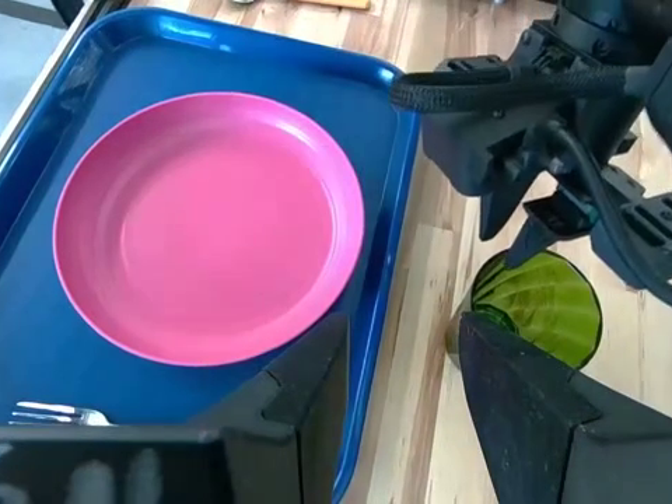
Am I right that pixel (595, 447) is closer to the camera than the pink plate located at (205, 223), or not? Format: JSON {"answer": true}
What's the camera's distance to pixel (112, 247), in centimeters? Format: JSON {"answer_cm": 40.1}
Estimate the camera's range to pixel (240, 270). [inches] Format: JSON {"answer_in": 15.7}
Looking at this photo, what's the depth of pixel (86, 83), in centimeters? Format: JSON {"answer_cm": 47.5}
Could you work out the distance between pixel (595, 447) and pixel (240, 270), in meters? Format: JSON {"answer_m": 0.366}
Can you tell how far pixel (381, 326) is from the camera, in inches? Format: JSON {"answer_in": 14.8}
